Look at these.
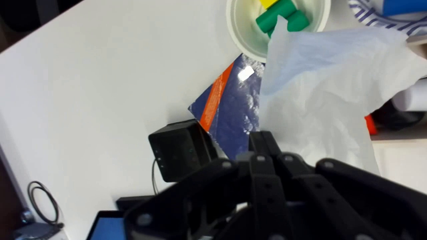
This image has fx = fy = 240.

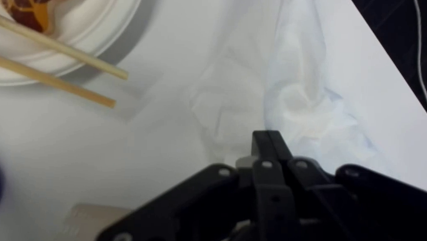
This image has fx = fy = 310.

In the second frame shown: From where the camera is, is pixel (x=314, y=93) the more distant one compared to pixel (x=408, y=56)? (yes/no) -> No
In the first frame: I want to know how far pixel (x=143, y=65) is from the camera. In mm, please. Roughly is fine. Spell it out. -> Five hundred eighty-two millimetres
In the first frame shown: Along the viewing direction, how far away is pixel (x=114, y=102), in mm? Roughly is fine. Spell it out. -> Six hundred sixty-seven millimetres
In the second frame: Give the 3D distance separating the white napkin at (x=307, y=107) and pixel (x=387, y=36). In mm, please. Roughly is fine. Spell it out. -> One thousand one hundred forty-eight millimetres
